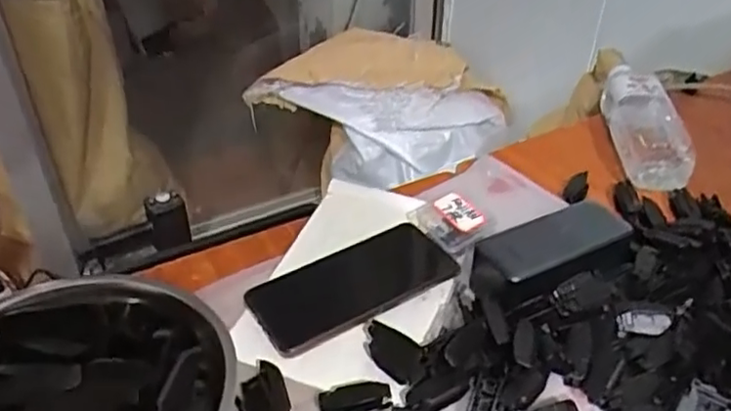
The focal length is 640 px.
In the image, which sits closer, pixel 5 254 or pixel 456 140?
pixel 456 140

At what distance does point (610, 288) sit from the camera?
0.493 metres

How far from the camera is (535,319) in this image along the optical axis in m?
0.484

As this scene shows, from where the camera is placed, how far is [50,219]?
4.277 ft

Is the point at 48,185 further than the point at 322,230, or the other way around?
the point at 48,185

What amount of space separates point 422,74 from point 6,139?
0.798m

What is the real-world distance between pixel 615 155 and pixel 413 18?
737 millimetres

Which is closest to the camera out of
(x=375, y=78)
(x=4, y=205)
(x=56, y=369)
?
(x=56, y=369)

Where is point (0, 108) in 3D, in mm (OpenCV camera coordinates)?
(-668, -178, 1168)

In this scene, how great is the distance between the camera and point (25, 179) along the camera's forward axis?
1273mm

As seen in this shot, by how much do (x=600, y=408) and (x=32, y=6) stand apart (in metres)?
1.009

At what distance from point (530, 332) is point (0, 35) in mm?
1042

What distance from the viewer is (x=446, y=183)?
25.56 inches

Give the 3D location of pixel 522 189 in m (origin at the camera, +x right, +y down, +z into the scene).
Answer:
(0.161, -0.017, 0.655)

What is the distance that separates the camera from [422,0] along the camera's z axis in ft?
4.175

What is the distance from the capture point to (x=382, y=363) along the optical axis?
1.527 feet

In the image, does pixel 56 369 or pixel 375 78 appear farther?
pixel 375 78

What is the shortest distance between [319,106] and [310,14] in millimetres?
364

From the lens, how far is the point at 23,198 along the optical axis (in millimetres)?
1309

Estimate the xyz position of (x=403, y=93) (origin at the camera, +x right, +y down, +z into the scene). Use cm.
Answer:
(6.9, -20.6, 117.3)

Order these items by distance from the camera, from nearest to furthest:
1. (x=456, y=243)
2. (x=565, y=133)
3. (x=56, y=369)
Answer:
1. (x=56, y=369)
2. (x=456, y=243)
3. (x=565, y=133)

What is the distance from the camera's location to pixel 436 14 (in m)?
1.314

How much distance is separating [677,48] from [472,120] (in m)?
0.364
